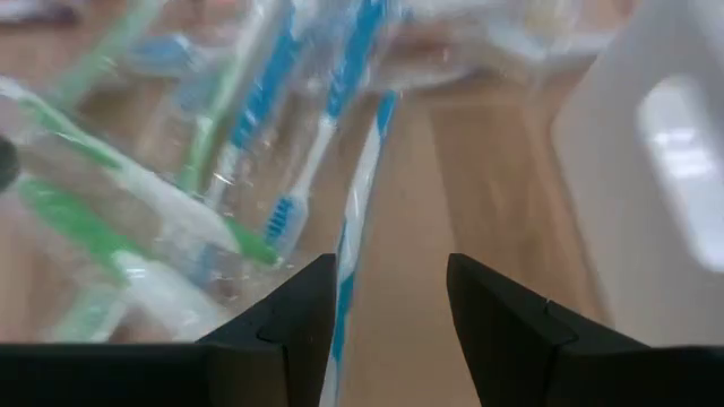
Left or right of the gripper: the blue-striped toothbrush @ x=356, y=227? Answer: Left, I think.
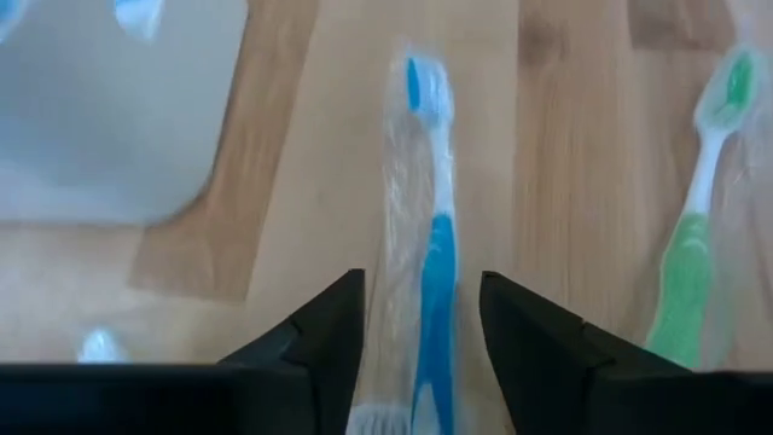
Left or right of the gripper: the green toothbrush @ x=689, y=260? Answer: Right, I think.
